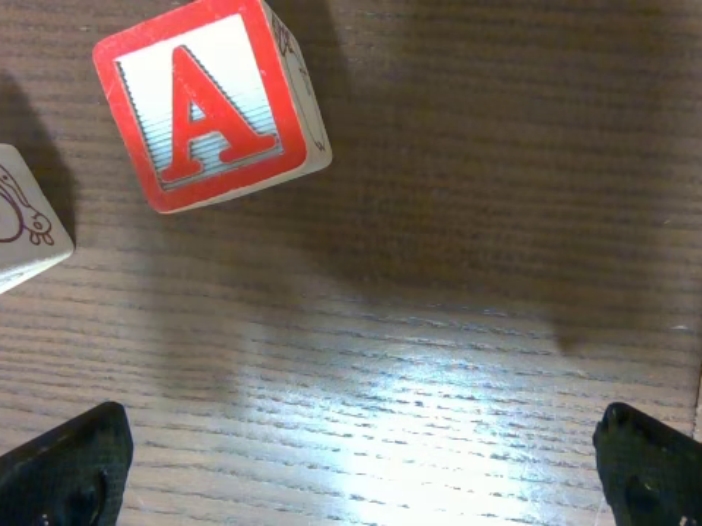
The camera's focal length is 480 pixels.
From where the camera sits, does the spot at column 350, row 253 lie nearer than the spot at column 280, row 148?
No.
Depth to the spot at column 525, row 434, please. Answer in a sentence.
In camera coordinates, the spot at column 525, row 434 has a depth of 12 centimetres.
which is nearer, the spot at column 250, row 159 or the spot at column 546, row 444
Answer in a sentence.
In the depth comparison of the spot at column 250, row 159 and the spot at column 546, row 444, the closer one is the spot at column 250, row 159.
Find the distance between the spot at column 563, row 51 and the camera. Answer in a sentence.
The estimated depth of the spot at column 563, row 51 from the camera is 10 centimetres.
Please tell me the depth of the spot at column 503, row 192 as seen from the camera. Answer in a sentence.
From where the picture was taken, the spot at column 503, row 192 is about 11 centimetres away.
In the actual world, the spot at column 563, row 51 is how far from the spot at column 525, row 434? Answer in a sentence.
A straight line from the spot at column 563, row 51 to the spot at column 525, row 434 would be 9 centimetres long.
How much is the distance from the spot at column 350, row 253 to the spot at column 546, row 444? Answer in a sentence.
The 3D distance between the spot at column 350, row 253 and the spot at column 546, row 444 comes to 7 centimetres.
